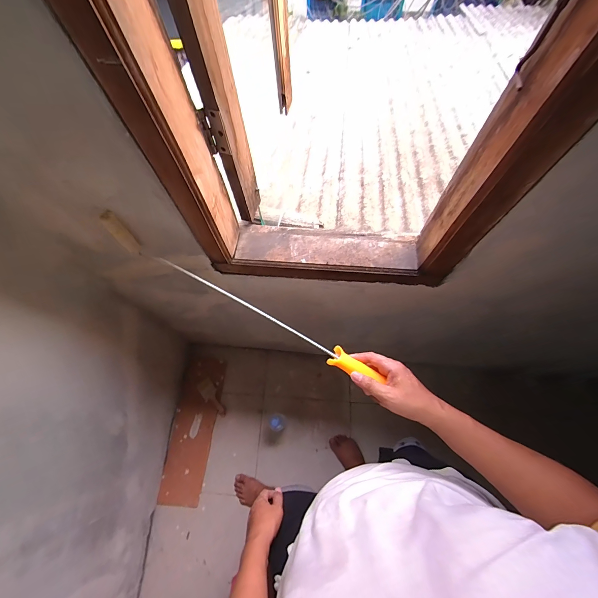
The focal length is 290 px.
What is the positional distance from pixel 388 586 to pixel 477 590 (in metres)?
0.074

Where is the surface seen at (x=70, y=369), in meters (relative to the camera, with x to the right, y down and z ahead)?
(-0.575, 0.177, 0.736)

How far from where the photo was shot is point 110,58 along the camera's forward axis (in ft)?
0.871

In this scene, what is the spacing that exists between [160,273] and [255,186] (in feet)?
0.995

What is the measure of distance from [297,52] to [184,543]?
278.3cm

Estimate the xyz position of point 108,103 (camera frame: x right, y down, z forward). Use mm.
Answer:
(-201, -205, 307)

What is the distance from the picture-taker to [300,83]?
1.671 m

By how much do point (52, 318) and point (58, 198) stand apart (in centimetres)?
34.1

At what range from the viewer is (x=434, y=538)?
26.1 cm

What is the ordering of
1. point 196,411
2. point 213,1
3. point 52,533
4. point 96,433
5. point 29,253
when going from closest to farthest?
point 213,1 → point 29,253 → point 52,533 → point 96,433 → point 196,411

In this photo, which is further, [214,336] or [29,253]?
[214,336]

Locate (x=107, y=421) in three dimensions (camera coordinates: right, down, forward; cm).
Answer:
(-59.0, 37.6, 89.8)

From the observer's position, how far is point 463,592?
203mm

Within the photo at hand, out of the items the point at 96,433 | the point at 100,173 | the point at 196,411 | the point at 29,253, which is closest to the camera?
the point at 100,173

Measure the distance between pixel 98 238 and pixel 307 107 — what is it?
1269 mm

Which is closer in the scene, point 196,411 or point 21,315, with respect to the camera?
point 21,315

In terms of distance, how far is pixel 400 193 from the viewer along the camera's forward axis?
1.072 m

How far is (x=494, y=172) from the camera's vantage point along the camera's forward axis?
0.352 m

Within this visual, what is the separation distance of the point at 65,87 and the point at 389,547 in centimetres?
56.3

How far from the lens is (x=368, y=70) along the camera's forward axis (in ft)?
5.730

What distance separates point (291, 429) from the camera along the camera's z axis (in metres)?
1.298

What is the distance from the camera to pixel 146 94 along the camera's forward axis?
11.78 inches

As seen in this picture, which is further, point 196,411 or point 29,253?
point 196,411
